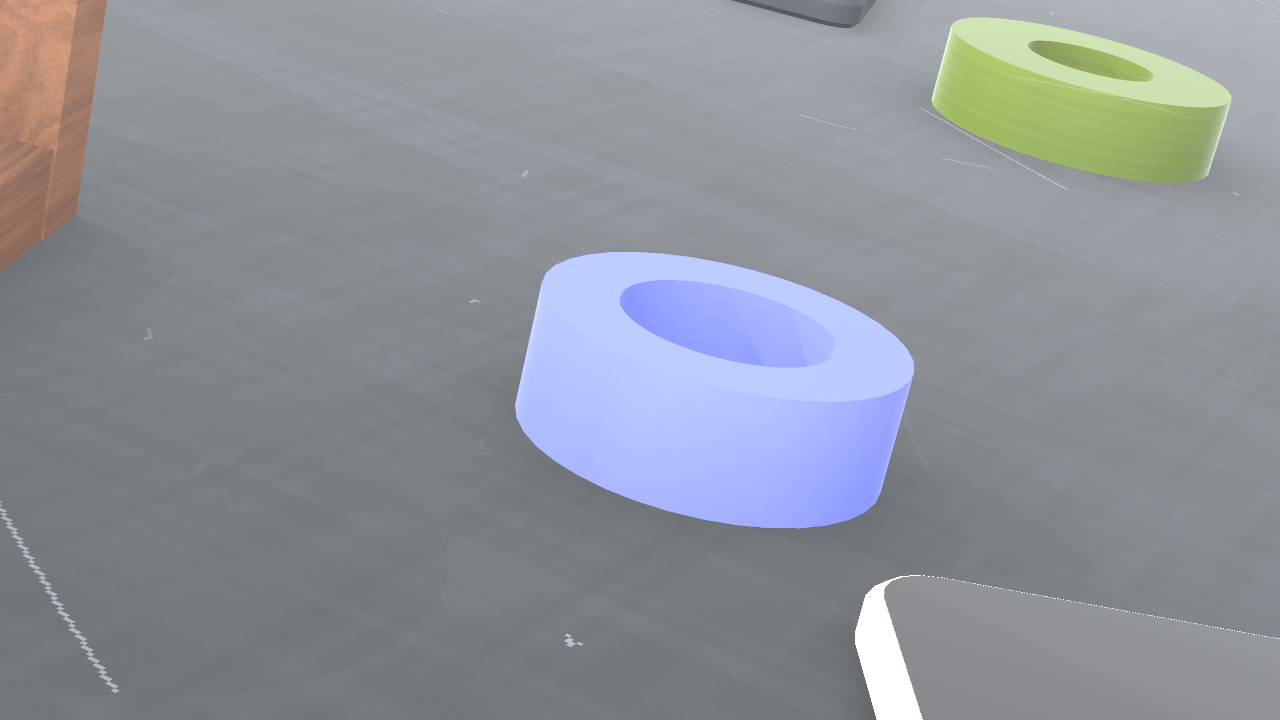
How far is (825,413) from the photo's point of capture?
32.0cm

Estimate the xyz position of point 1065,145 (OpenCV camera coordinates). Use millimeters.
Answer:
(99, -50, 558)

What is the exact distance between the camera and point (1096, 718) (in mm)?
273

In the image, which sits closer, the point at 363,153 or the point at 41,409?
the point at 41,409

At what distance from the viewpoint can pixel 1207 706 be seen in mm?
283

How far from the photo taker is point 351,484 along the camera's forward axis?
30.8cm

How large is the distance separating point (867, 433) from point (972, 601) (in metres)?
0.04

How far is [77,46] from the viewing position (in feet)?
1.18

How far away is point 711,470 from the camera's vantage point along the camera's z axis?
32.0 centimetres

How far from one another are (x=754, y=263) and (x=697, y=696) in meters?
0.17

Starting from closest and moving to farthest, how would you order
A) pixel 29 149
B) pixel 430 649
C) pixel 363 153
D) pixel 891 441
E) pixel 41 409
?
pixel 430 649 < pixel 41 409 < pixel 891 441 < pixel 29 149 < pixel 363 153

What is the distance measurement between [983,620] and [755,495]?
42 millimetres

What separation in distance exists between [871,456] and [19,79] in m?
0.14

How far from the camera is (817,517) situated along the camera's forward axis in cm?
32.8

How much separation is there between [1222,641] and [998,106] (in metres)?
0.28

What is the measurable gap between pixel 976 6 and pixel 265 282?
0.41m

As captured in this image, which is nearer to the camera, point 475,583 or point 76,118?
point 475,583

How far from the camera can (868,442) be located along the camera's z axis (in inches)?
12.94

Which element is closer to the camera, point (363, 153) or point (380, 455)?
point (380, 455)

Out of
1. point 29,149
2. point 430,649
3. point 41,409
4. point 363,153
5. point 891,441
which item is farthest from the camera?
point 363,153

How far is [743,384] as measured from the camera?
1.046ft

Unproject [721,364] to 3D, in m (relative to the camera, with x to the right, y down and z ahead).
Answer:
(0.011, 0.001, 0.324)

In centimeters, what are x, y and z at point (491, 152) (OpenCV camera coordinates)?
(-2.9, -4.0, 46.5)
